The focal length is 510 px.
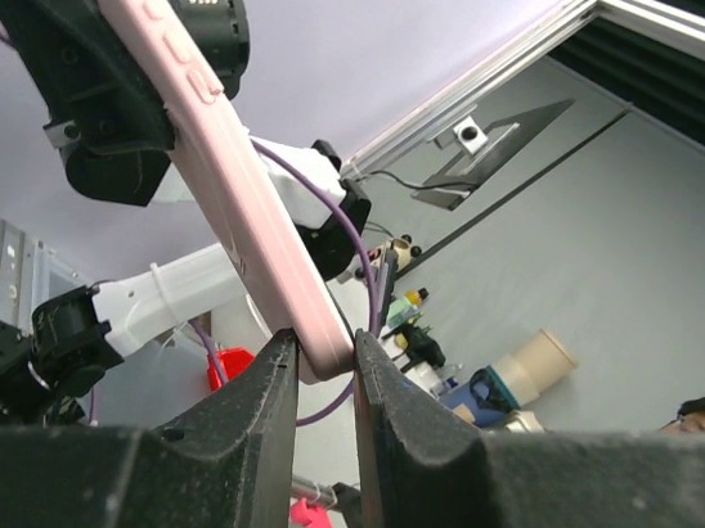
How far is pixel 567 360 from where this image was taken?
2.282 metres

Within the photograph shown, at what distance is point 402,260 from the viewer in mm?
3053

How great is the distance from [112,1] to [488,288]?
2.874 metres

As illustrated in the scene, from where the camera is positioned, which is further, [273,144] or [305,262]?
[273,144]

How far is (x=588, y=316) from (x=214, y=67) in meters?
2.648

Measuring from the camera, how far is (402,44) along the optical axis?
751 millimetres

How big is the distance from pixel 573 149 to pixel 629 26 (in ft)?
8.380

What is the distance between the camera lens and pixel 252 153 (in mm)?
138

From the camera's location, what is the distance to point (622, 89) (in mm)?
3160

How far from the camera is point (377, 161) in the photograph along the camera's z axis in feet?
2.762

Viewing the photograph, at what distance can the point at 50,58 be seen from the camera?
0.641 feet

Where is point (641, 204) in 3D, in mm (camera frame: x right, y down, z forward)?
(1565, -320, 2790)

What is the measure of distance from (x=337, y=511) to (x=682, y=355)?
2.023 metres

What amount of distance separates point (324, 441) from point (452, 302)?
177.9 centimetres

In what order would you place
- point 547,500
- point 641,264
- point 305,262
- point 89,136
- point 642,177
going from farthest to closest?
1. point 642,177
2. point 641,264
3. point 89,136
4. point 305,262
5. point 547,500

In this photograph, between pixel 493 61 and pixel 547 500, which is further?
pixel 493 61

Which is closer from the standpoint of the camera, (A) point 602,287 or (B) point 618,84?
(A) point 602,287

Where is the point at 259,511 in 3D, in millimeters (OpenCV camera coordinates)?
(-10, 27, 53)

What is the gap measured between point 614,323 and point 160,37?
2.769 m

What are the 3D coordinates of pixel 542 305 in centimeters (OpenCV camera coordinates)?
(100.9, 22.0, 271.8)

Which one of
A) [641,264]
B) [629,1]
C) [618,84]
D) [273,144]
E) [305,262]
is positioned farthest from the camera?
[618,84]

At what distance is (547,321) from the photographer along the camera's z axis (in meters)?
2.660

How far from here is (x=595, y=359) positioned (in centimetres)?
247.6
